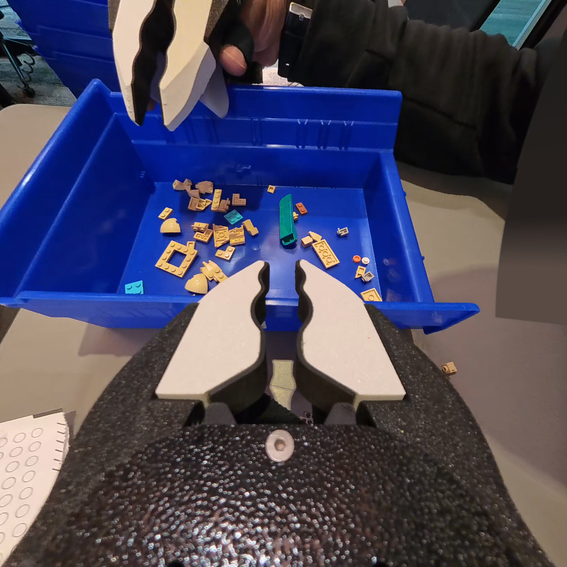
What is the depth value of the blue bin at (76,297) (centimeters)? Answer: It's roughly 12.4 centimeters from the lens.
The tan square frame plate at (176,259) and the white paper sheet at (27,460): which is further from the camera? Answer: The tan square frame plate is more distant.
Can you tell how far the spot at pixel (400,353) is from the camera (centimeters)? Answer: It's 7.3 centimeters away.
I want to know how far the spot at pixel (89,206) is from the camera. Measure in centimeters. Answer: 20.2 centimeters from the camera.
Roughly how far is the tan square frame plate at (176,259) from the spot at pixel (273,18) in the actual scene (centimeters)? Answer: Just about 22.7 centimeters.
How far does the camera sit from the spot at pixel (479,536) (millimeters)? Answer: 38 millimeters from the camera.
